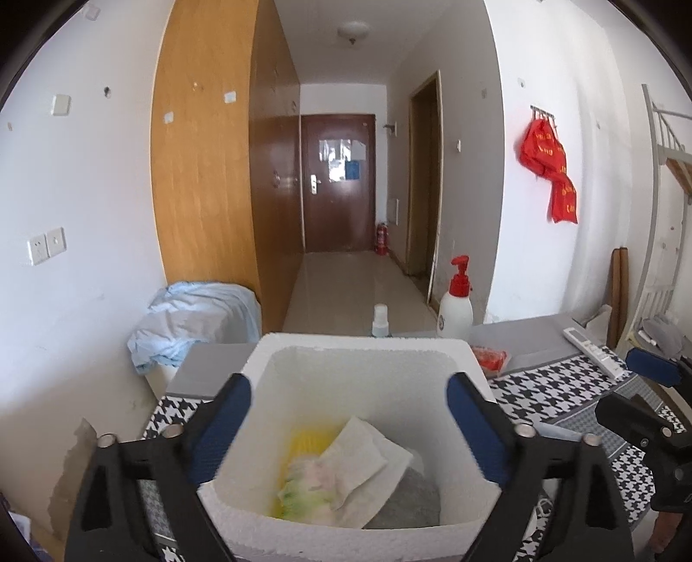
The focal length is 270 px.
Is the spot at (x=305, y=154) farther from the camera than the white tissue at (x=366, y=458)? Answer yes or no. Yes.
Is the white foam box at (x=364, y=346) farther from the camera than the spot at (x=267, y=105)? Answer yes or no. No.
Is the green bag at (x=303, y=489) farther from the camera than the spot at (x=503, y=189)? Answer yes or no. No.
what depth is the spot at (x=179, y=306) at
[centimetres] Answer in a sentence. The spot at (x=179, y=306) sits 113.0 centimetres from the camera.
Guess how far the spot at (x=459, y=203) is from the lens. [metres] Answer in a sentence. The camera sees the spot at (x=459, y=203) at a depth of 1.609 metres.
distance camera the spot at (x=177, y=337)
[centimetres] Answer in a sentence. The spot at (x=177, y=337) appears at a camera distance of 91.4 centimetres.
